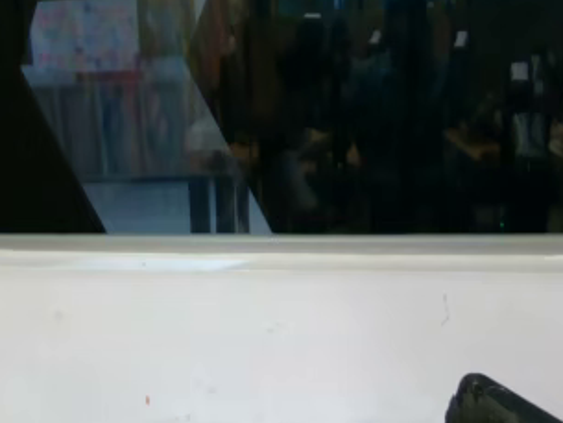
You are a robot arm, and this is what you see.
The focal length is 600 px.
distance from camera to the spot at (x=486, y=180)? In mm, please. ~697 mm
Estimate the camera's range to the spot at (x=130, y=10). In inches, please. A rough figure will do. ~26 in
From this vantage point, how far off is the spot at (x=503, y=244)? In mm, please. ~700 mm
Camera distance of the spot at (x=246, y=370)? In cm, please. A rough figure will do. ~74 cm
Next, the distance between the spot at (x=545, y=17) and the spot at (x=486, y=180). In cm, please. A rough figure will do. ~18 cm
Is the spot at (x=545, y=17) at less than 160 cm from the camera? yep
